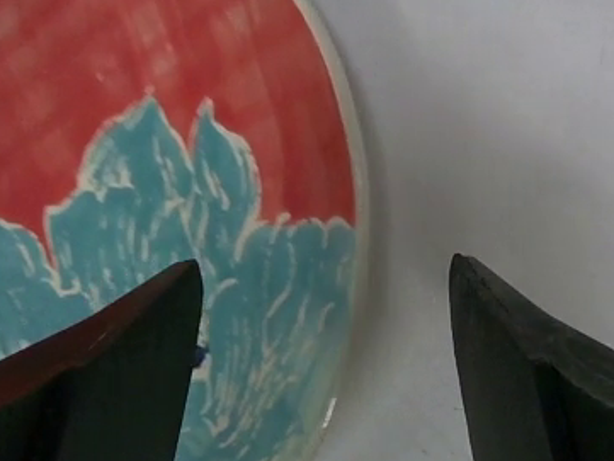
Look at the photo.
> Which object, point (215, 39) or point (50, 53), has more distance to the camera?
point (50, 53)
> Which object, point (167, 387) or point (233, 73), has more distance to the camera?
point (233, 73)
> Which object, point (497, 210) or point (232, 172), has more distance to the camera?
point (232, 172)
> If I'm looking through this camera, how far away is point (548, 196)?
0.154 meters
